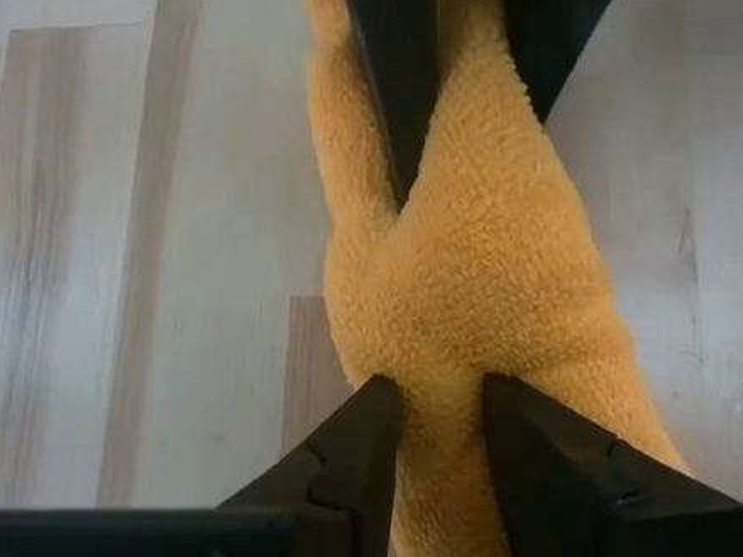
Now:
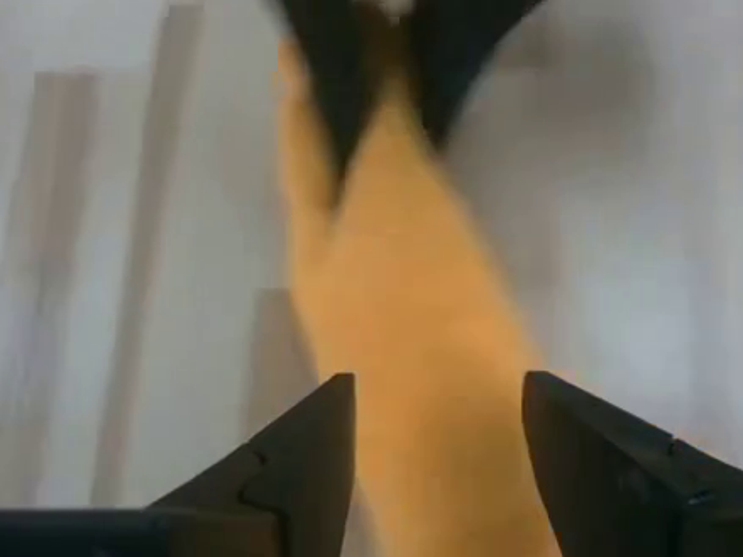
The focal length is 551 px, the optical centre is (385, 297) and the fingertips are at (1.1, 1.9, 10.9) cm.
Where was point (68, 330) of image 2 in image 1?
[54, 349]
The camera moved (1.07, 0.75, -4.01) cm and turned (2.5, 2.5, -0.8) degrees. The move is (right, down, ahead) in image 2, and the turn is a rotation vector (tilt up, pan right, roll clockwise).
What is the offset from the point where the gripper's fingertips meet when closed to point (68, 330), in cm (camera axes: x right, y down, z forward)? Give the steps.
Match in image 1: (54, 349)
Lens distortion: small
With the camera's turn undone = (54, 349) rotated by (-2.5, -2.5, 0.8) degrees = (18, 370)
Shift in x = 18 − 68 = -50 px
Pixels from centre = 18 − 385 = -367 px
Depth = (focal length × move right − pixels from centre × move ahead) ÷ shift = (551 × 1.07 − (-367) × (-4.01)) ÷ (-50) = (589.57 − 1471.67) ÷ (-50) = -882.1 ÷ (-50) = 17.6 cm
Right of the camera = (x − centre x) × depth ÷ focal length = (68 − 385) × 17.6 ÷ 551 = -10.1 cm
Down from the camera = (y − centre y) × depth ÷ focal length = (330 − 297) × 17.6 ÷ 551 = 1.1 cm
From the fingertips = (right, down, depth) − fingertips = (-10.1, 1.1, 17.6) − (1.1, 1.9, 10.9) = (-11.2, -0.8, 6.7) cm
Between the fingers? no
